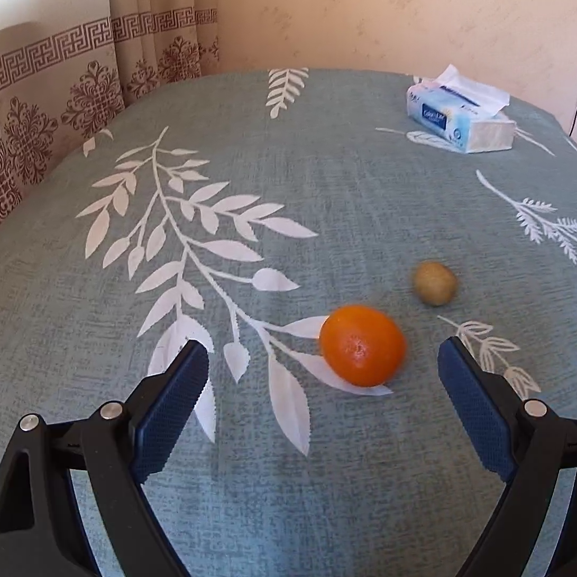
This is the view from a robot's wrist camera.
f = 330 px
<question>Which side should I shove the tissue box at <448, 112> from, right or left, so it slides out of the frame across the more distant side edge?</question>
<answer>right</answer>
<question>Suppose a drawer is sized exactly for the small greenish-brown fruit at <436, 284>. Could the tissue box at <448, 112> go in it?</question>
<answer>no</answer>
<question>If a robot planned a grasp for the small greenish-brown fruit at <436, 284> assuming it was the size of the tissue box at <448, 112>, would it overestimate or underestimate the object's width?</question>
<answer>overestimate</answer>
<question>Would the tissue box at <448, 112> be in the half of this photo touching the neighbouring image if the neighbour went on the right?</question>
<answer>yes</answer>
